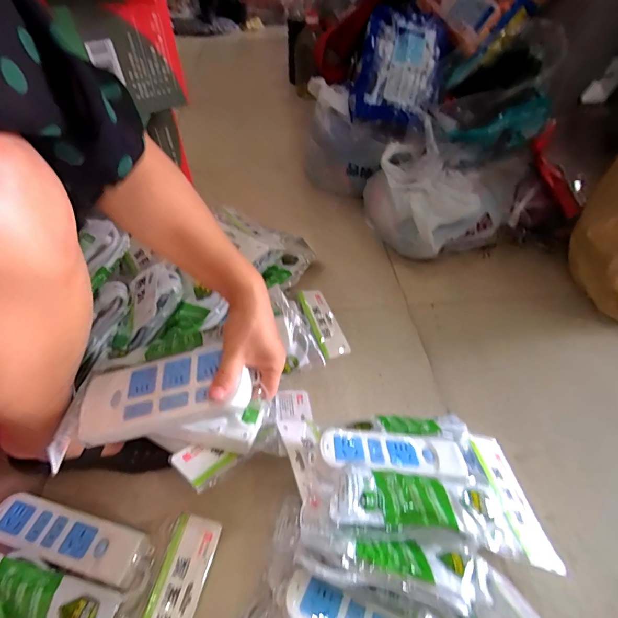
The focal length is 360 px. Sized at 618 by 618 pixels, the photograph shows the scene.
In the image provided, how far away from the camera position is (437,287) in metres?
0.751

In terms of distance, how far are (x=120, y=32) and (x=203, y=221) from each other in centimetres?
23.7

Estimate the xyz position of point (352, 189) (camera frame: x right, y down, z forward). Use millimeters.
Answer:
(115, -320, 956)

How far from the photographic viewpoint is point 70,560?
417 millimetres

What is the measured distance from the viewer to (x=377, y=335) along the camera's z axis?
0.692 meters

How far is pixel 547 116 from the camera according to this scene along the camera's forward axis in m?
0.728

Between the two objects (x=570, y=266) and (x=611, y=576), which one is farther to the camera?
(x=570, y=266)

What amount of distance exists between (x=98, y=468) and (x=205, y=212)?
409 mm

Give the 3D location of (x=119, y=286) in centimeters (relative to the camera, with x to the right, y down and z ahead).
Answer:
(-25.3, -3.0, 47.8)

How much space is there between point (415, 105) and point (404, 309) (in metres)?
0.428

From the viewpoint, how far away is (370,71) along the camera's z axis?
750 mm

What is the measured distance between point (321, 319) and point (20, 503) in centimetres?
50.6

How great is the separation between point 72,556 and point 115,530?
0.047 m

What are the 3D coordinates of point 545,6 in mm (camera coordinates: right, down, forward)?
(449, -574, 681)

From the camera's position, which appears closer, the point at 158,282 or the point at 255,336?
the point at 255,336

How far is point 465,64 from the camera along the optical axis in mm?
738

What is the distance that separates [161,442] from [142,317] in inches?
6.76

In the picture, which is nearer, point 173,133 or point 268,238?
point 173,133

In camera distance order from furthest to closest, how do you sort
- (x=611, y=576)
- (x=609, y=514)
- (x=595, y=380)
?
(x=595, y=380), (x=609, y=514), (x=611, y=576)

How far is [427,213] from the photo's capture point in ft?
2.370

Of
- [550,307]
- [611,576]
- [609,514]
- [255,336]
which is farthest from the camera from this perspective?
[550,307]

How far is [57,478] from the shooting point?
49.6 cm

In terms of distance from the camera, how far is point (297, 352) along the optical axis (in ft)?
1.903
